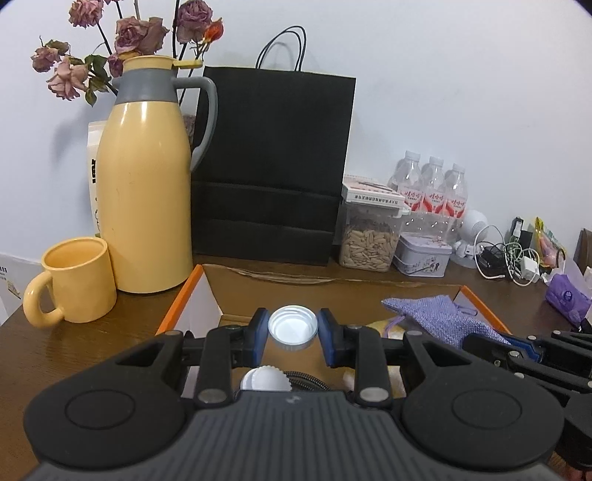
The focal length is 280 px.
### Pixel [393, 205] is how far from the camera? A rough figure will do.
42 centimetres.

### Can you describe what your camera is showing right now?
My black gripper is holding a round white cap over an open cardboard box on a dark wooden table, with a yellow jug and mug, dried-looking flowers, a black paper bag, a clear container and plastic bottles behind it.

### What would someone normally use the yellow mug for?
It is normally used for drinking beverages such as coffee or tea.

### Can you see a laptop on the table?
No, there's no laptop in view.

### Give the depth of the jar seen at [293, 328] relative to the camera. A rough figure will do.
13 centimetres.

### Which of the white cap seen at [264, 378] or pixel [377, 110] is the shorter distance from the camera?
The white cap seen at [264, 378].

